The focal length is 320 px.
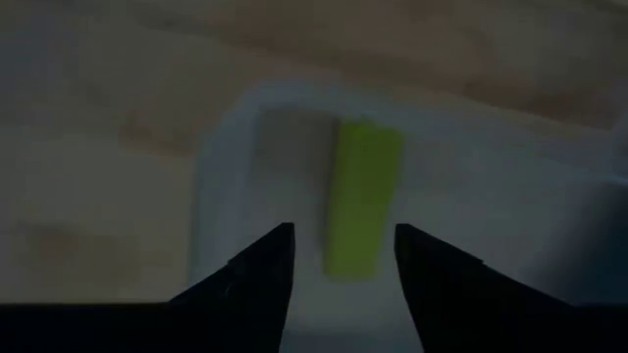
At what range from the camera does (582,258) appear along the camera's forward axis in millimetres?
173

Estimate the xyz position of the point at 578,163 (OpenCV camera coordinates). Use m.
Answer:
(0.119, -0.007, 0.144)

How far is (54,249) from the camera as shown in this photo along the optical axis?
15.0cm

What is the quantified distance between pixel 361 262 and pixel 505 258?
7.8cm

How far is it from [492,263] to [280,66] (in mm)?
149

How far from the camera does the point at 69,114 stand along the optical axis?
12.0 centimetres

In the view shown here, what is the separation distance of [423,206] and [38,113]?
16.3 centimetres

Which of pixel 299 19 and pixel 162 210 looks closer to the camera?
pixel 299 19

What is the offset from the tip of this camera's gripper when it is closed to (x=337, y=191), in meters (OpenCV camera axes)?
(-0.001, -0.013, 0.035)

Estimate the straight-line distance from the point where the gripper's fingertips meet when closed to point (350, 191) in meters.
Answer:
0.04

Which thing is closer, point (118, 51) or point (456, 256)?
point (456, 256)

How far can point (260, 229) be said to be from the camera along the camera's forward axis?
15.1 cm

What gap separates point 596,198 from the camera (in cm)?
15.4

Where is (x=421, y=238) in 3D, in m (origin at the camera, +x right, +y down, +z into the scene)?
(0.029, 0.016, 0.087)

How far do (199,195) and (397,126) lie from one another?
9.0 cm

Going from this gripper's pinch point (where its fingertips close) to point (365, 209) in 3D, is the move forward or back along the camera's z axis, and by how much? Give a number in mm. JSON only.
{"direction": "forward", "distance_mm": 40}

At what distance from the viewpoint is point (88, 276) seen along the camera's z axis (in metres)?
0.16

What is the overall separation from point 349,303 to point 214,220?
0.09 metres

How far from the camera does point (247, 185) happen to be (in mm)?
140

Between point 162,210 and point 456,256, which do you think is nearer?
point 456,256

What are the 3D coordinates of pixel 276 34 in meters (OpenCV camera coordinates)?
(-0.014, -0.051, 0.112)

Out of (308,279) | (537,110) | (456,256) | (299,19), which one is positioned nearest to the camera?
(456,256)

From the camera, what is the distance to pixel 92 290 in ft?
0.54

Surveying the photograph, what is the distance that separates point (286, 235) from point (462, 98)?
0.297 ft

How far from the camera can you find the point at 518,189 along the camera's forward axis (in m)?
0.15

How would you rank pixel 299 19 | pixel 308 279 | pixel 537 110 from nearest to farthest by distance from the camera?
pixel 299 19
pixel 537 110
pixel 308 279

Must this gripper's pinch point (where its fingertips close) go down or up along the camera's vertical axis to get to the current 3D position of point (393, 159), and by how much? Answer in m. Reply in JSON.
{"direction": "up", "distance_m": 0.027}
